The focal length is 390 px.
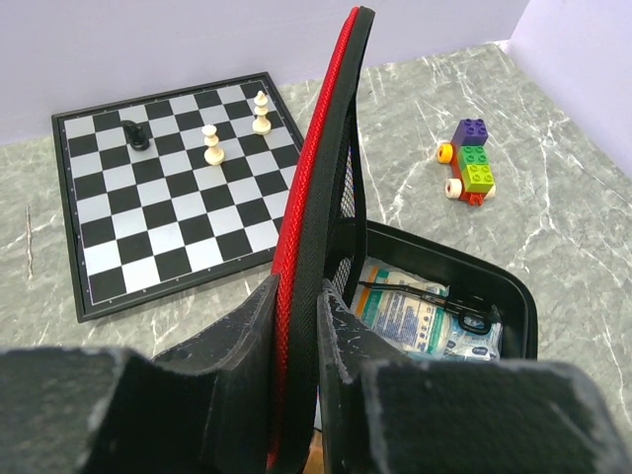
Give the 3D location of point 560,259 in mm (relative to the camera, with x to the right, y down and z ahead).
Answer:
(323, 26, 504)

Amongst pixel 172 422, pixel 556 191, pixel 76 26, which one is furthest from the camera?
pixel 556 191

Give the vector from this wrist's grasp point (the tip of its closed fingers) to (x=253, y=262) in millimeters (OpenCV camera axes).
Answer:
(-64, 8, 295)

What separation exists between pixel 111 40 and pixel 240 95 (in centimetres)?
17.8

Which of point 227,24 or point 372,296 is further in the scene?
point 227,24

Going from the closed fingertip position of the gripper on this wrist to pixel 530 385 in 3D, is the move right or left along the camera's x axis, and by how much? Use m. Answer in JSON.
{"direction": "right", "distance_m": 0.024}

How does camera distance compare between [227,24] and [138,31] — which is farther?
[227,24]

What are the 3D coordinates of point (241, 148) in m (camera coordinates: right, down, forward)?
(-0.100, -0.124, 0.526)

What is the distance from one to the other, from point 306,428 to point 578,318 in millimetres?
473

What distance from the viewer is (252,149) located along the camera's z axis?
52.6 centimetres

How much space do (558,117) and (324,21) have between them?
42.3 cm

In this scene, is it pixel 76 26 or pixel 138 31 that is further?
pixel 138 31

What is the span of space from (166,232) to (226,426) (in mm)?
428

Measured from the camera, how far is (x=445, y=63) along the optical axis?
0.695 meters

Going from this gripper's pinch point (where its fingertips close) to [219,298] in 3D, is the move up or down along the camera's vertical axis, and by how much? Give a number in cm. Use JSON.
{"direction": "down", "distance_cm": 5.0}

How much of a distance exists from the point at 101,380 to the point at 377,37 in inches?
27.66

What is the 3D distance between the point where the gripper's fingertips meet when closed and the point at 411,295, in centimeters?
29.6

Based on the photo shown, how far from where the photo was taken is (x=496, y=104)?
0.651m

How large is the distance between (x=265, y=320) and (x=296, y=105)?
1.833 ft

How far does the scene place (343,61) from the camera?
18.0cm

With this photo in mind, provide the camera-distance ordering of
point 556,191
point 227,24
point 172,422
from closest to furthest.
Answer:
point 172,422 → point 227,24 → point 556,191

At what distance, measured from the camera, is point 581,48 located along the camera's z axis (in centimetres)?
63.2

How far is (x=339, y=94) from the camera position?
0.170m

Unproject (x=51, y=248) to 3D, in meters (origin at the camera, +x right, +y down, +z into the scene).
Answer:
(-0.311, 0.010, 0.453)

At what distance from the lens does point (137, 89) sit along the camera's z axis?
55.3 centimetres

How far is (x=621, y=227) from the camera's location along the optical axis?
1.768 feet

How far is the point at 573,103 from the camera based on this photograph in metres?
0.667
